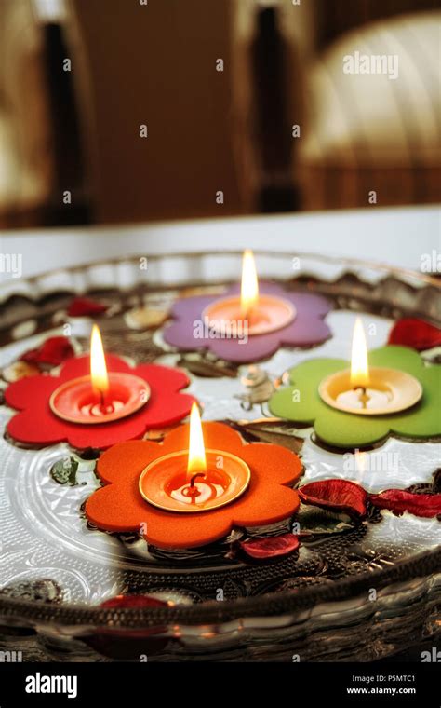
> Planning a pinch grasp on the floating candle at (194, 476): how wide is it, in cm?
Somewhere near 4.1 centimetres.
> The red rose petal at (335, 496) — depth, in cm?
It's about 50.4 centimetres away.
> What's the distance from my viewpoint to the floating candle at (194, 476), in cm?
Around 50.2 centimetres.
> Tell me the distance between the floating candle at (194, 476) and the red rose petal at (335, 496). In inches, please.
I'd say 2.0 inches.
